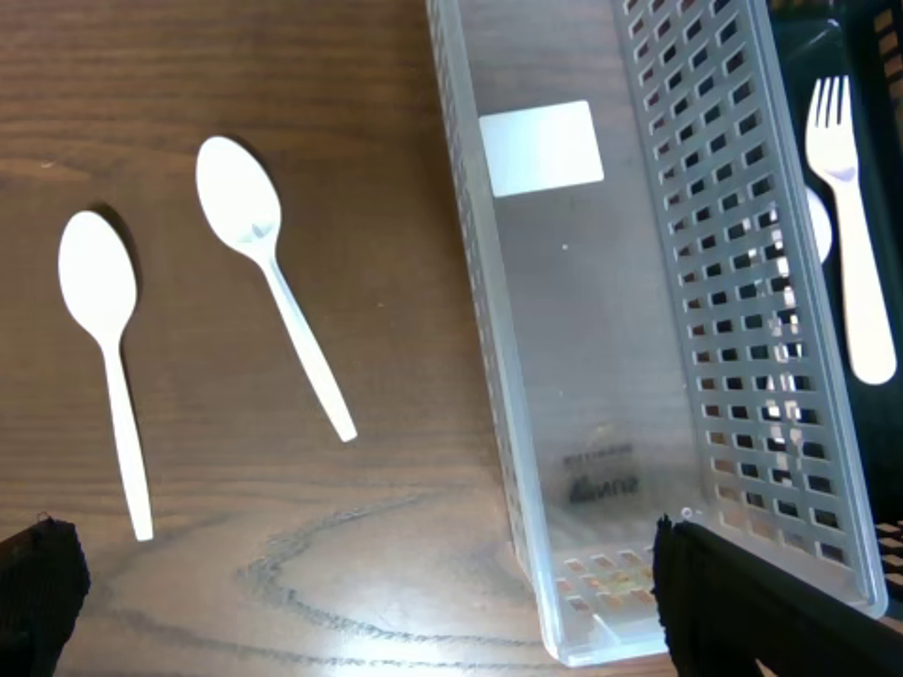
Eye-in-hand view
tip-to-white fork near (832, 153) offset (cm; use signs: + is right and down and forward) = (24.6, -2.0, 25.7)
